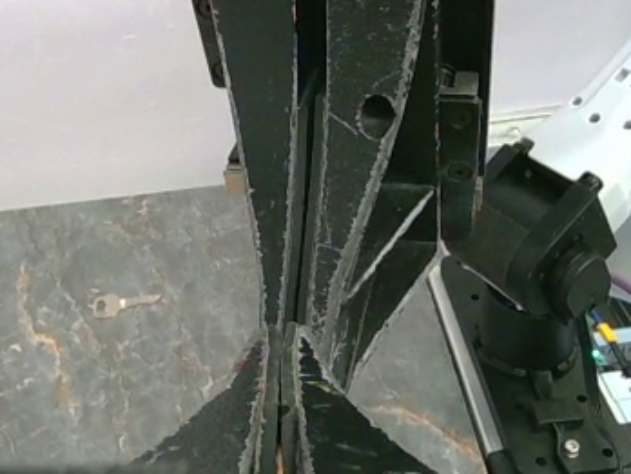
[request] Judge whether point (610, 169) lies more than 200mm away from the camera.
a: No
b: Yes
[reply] b: Yes
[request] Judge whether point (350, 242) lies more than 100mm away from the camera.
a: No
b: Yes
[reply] b: Yes
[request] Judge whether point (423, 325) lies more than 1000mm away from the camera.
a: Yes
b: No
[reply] b: No
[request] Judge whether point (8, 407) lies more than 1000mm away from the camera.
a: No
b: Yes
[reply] a: No
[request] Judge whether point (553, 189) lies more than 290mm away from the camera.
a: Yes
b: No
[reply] a: Yes
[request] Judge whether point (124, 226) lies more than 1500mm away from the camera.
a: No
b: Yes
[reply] a: No
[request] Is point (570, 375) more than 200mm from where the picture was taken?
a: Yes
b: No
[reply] a: Yes
